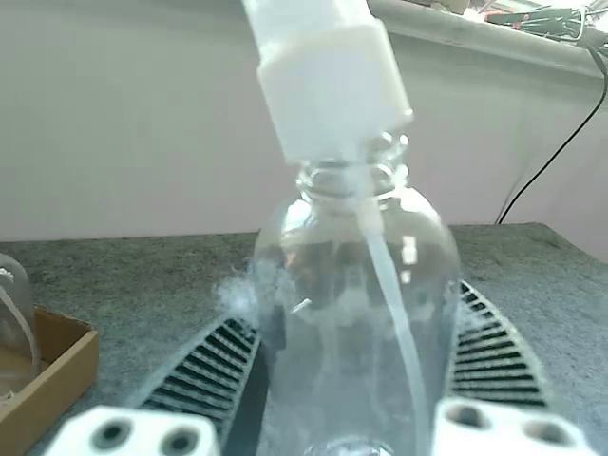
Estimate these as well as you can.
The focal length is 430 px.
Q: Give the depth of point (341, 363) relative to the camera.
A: 103 mm.
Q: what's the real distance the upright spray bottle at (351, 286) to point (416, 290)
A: 15 mm.
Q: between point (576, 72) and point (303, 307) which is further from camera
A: Point (576, 72).
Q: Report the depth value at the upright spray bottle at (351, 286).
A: 96 mm.
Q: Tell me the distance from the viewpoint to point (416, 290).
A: 96 mm.
